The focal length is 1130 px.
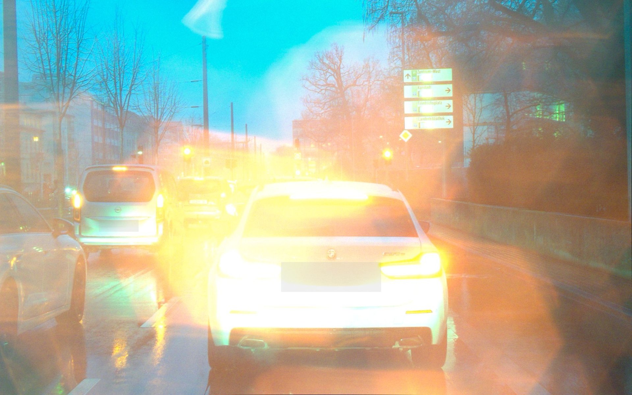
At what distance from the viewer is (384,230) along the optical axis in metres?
7.89

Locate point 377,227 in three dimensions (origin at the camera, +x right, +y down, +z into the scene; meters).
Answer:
(0.44, 0.23, 7.89)

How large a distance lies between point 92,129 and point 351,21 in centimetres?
2156

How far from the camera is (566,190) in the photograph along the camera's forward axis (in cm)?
2376

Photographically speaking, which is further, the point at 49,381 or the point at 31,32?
the point at 31,32

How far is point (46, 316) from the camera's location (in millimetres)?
9766

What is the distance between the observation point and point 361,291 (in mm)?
7844

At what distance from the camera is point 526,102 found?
4023 cm

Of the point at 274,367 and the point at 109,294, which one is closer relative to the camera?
the point at 274,367

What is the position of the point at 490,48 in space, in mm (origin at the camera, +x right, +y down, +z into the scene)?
(6310, -5125, 40227)

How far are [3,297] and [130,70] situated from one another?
31.7 m

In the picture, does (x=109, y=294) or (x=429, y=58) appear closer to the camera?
(x=109, y=294)

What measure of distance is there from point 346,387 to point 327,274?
788 millimetres

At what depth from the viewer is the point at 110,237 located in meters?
20.6

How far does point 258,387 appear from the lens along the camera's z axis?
781 cm

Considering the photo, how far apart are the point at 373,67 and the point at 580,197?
59.8 ft

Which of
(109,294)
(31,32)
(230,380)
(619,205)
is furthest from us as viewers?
(31,32)

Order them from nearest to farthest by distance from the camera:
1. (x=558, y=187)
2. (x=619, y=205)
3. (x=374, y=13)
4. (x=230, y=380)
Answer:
(x=230, y=380) → (x=619, y=205) → (x=558, y=187) → (x=374, y=13)

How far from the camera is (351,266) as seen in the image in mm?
7860

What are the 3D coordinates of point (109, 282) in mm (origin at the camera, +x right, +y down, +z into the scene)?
(-3696, 1600, 20398)

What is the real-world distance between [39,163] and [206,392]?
1341 cm

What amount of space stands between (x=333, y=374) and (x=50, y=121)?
44.8 ft

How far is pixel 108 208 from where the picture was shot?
20.5 metres
